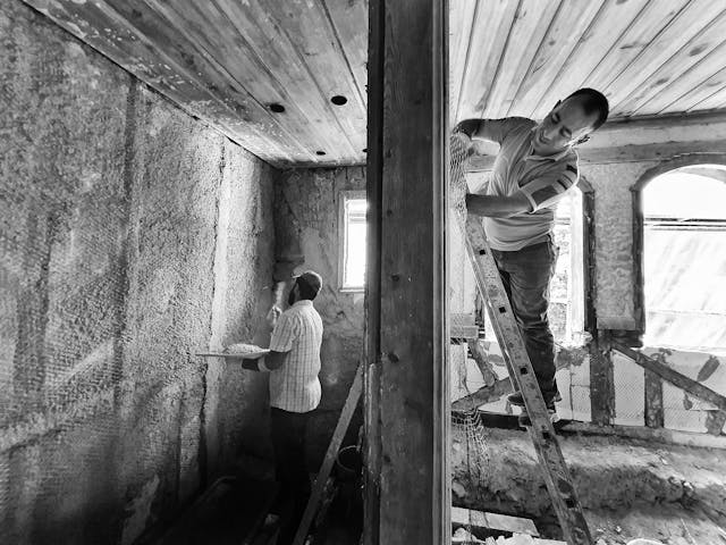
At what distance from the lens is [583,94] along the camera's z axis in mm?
1243

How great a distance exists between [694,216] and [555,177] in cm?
272

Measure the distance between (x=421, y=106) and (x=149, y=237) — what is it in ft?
7.07

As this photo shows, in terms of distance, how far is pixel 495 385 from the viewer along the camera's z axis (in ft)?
7.70

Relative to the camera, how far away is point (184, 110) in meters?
2.43

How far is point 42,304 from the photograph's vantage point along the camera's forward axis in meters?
1.61

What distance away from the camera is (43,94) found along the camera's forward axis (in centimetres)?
155

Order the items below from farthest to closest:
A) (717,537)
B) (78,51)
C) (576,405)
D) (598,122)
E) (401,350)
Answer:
(576,405) > (717,537) > (78,51) > (598,122) > (401,350)

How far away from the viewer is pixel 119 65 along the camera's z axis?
6.25 feet

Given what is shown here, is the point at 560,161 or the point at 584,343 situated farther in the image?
the point at 584,343

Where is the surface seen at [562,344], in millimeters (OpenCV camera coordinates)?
(1844, 667, 3039)

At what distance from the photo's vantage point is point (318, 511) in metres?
2.54

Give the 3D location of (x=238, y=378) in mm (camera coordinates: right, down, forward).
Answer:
(-1263, 1078, 3336)

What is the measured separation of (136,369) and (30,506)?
0.76m

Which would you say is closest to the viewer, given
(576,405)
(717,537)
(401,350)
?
(401,350)

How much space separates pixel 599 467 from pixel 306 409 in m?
2.36

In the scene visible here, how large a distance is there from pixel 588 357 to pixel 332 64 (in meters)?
3.20

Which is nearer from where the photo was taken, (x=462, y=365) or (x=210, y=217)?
(x=210, y=217)

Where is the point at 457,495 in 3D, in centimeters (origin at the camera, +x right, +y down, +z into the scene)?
(78, 184, 271)

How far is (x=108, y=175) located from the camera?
190 centimetres

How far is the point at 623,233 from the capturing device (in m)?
2.92

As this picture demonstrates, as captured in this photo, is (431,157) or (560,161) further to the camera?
(560,161)

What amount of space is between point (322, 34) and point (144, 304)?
77.0 inches
